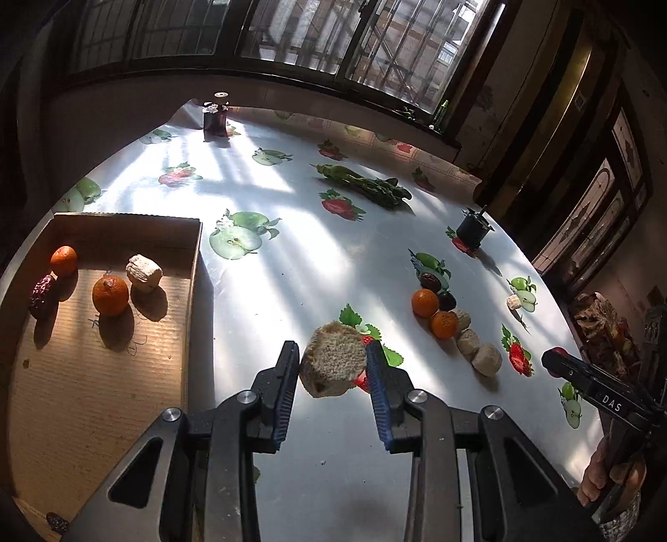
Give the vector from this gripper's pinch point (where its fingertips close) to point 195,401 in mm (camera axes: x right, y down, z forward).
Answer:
(-98, 52, 19)

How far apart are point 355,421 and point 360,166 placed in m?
0.546

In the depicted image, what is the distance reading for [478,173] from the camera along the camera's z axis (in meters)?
1.307

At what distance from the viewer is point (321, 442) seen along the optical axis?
0.529 ft

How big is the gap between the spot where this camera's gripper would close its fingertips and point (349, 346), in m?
0.023

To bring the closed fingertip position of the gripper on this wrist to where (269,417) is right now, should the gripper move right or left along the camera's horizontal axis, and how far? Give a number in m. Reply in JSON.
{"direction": "left", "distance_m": 0.020}

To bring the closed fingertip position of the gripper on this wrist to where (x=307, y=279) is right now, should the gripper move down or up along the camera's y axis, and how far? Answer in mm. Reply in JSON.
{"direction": "up", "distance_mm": 36}

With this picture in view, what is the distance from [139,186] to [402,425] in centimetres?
41.3

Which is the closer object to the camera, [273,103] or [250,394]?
[250,394]

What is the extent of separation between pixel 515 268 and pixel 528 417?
35.4cm

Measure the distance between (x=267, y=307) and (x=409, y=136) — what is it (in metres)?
1.314

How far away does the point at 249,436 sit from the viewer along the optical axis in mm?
65

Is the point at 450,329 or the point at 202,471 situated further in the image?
the point at 450,329

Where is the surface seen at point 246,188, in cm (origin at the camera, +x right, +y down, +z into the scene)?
(-12.8, -13.7, 34.8)

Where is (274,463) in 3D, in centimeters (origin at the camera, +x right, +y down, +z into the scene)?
(-3.9, 12.5, 14.0)

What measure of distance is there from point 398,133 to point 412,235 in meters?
1.037

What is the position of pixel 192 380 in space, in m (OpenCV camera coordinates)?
(-0.104, 0.074, 0.160)

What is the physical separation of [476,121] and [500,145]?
0.710 feet

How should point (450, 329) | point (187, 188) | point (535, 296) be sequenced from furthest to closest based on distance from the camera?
point (535, 296) > point (187, 188) > point (450, 329)

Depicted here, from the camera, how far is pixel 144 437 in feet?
0.167

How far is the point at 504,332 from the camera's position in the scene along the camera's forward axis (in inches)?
12.68

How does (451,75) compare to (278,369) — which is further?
(451,75)

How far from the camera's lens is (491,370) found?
239 mm

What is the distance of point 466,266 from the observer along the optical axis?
1.349ft

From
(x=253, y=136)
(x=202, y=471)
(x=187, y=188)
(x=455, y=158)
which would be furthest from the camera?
(x=455, y=158)

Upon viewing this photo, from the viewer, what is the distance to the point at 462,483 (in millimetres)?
156

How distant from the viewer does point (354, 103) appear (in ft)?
3.363
